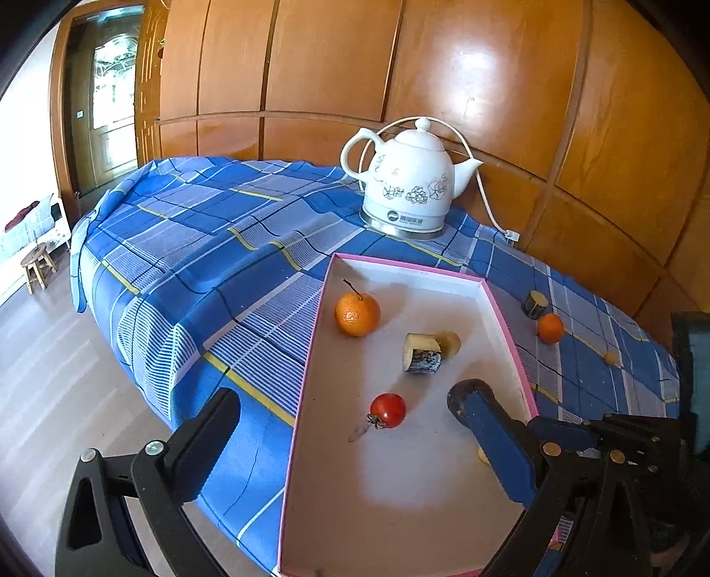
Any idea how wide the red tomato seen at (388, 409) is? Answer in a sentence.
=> Edge to edge, the red tomato seen at (388, 409) spans 2.6 cm.
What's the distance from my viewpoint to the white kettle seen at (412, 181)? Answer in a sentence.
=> The white kettle seen at (412, 181) has a depth from the camera of 36.4 cm.
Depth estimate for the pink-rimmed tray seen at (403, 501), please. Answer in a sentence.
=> The depth of the pink-rimmed tray seen at (403, 501) is 14.8 cm.
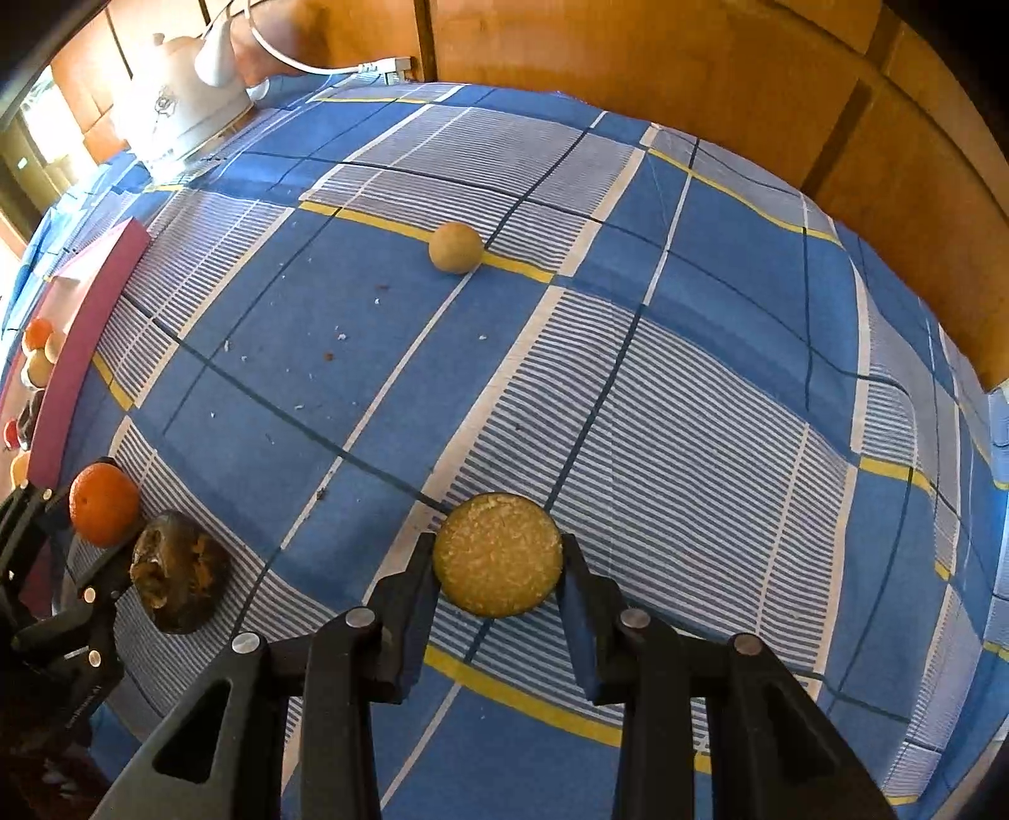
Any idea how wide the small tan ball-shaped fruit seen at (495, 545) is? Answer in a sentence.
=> Edge to edge, the small tan ball-shaped fruit seen at (495, 545) spans 3.5 cm.
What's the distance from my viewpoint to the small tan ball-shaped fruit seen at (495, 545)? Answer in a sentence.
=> The small tan ball-shaped fruit seen at (495, 545) has a depth from the camera of 10.0 cm.
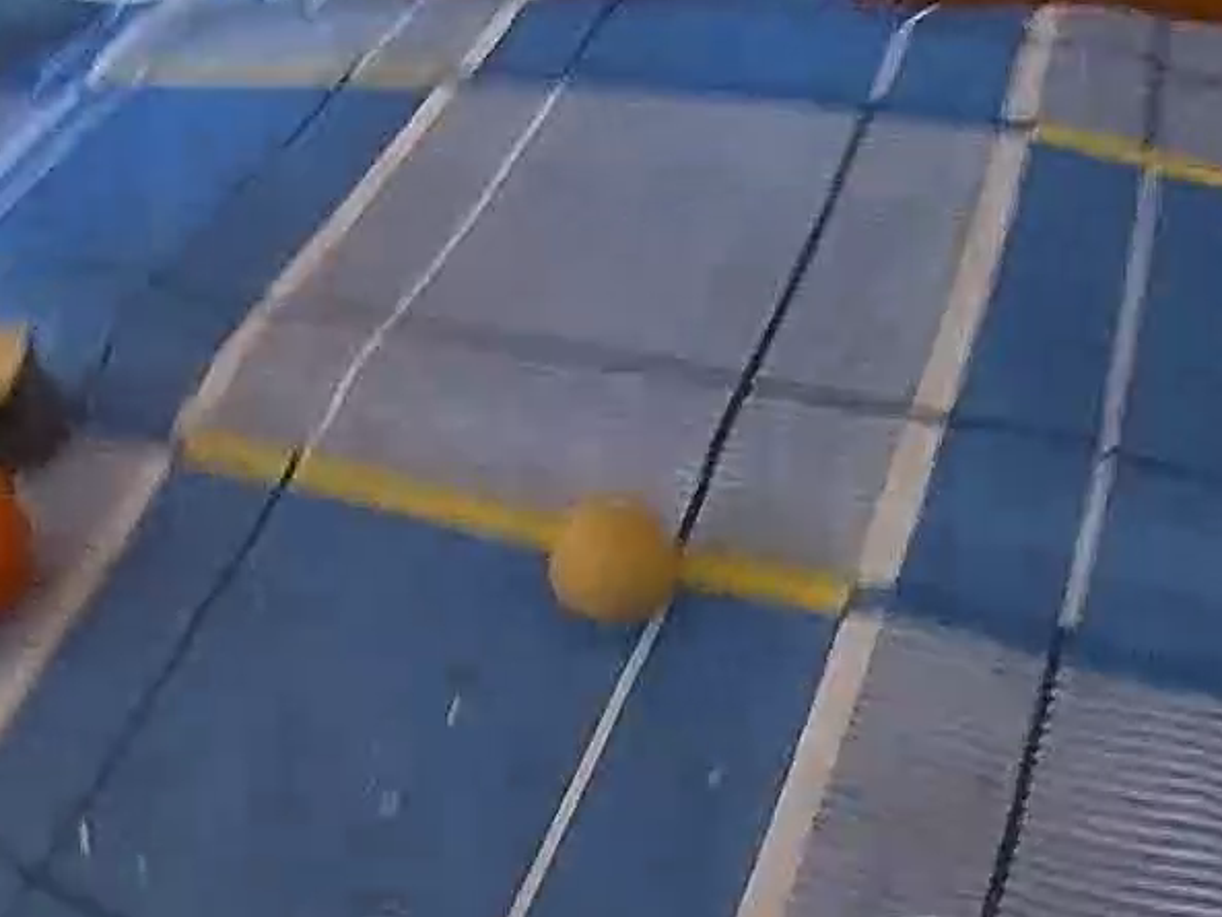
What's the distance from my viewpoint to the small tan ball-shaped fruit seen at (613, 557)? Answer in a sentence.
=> The small tan ball-shaped fruit seen at (613, 557) has a depth from the camera of 23.6 cm.
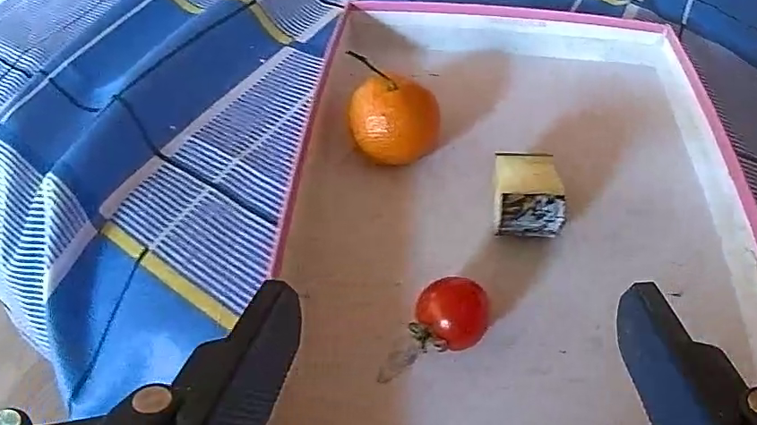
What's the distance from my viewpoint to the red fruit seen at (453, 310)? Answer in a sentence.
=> The red fruit seen at (453, 310) has a depth from the camera of 17.5 cm.
